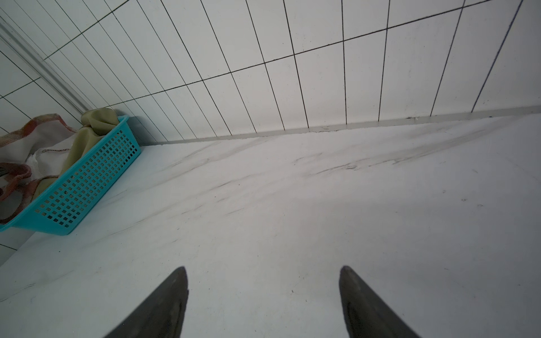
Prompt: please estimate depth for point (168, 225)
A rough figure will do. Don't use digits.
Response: thirty-six centimetres

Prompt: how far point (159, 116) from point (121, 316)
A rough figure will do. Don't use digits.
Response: forty-five centimetres

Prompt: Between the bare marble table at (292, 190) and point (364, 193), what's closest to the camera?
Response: point (364, 193)

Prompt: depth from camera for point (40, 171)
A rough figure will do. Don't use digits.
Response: fifty-three centimetres

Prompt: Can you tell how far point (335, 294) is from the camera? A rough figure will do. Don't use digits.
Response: twenty-one centimetres

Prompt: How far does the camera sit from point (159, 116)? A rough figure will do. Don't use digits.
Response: fifty-five centimetres

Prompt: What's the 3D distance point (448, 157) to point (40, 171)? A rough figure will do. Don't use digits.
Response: ninety-two centimetres

